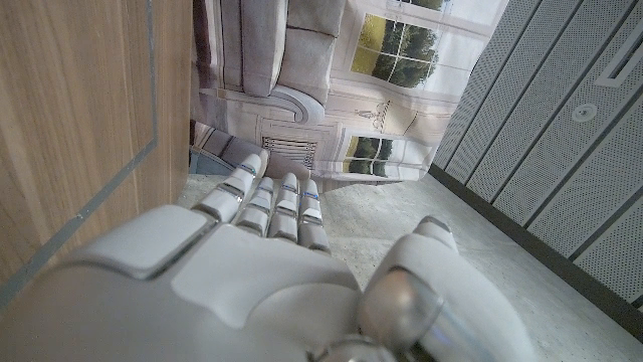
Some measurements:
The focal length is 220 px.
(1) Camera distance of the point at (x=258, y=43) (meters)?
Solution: approximately 0.639 m
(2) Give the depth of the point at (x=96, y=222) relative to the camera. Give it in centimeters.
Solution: approximately 31.0 cm
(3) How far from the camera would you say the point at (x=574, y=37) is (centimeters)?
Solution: approximately 104.1 cm
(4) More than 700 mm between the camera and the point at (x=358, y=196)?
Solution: yes
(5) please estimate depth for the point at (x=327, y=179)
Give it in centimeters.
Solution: approximately 86.3 cm
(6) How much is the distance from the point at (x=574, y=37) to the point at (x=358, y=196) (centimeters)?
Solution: approximately 121.2 cm
